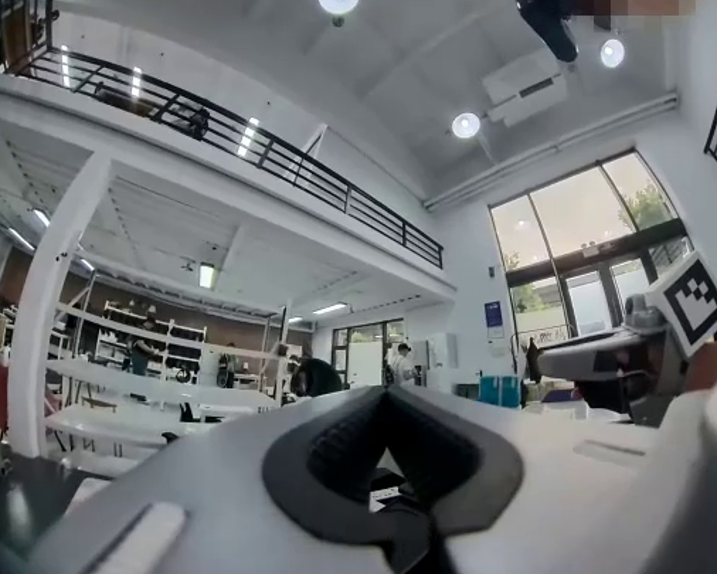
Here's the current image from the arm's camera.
Can you tell how far the spot at x=455, y=193 is from the camera? Use cm. No need to be exact. Write numbers in words.
Answer:
Four hundred forty-seven centimetres.
the camera and the spot at x=466, y=269 less than 800 centimetres apart?
Answer:
Yes.
How far is it from the spot at x=413, y=187 over to the spot at x=509, y=325? Use cm. No need to be exact. Write numbers in words.
Answer:
Three hundred seventy-four centimetres.
distance the spot at x=329, y=112 and the spot at x=455, y=193
Use cm. No need to be exact. Write numbers in words.
Answer:
Three hundred twenty-six centimetres.
By what amount is the spot at x=413, y=187 deeper than the spot at x=313, y=114? Use cm. No need to be exact. Write numbers in words.
Answer:
One hundred sixty centimetres.
